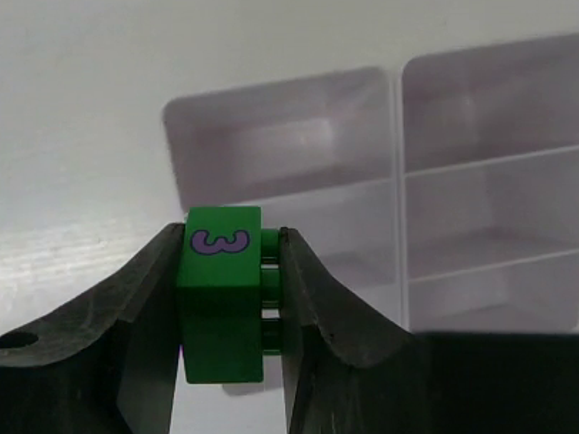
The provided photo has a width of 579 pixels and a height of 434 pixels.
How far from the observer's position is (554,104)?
11.29 inches

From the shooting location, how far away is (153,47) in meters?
0.344

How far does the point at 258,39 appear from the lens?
0.351m

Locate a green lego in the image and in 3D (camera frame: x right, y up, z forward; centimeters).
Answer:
[220, 323], at (-1.5, -2.3, 12.5)

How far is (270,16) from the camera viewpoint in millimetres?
351

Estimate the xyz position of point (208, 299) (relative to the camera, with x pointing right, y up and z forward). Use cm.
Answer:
(-1.7, -1.7, 12.1)

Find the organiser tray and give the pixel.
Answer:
(505,156)

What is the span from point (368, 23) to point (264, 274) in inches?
10.83

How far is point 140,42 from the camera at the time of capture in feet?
1.126

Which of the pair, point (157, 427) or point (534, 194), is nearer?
point (157, 427)

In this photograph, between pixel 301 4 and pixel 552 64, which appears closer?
pixel 552 64

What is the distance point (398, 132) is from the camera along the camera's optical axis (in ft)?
0.775

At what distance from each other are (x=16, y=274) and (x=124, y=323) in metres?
0.297

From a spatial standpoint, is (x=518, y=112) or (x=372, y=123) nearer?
(x=372, y=123)

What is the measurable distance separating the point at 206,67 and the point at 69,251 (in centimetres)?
14.4

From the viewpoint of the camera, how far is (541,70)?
0.288 m

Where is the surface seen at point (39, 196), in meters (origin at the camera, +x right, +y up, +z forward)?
(-0.157, 0.013, 0.341)

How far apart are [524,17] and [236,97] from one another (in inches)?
9.22

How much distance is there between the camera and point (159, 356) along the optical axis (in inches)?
4.03
